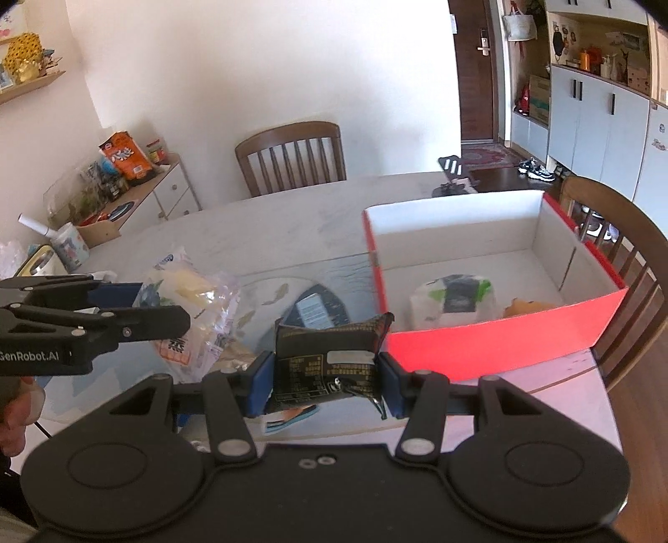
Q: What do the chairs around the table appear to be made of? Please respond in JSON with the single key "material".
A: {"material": "wood"}
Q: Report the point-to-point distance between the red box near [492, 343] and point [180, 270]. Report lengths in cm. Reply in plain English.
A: Straight line: 26.1 cm.
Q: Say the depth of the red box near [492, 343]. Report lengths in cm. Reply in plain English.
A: Approximately 25.3 cm.
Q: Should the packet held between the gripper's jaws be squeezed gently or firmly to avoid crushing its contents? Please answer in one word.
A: Gently
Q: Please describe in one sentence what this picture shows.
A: A black gripper holds a dark packet above a light-coloured table on which stand an open red box with a white interior and some clear plastic packaging, with wooden chairs and white cabinets in the background.
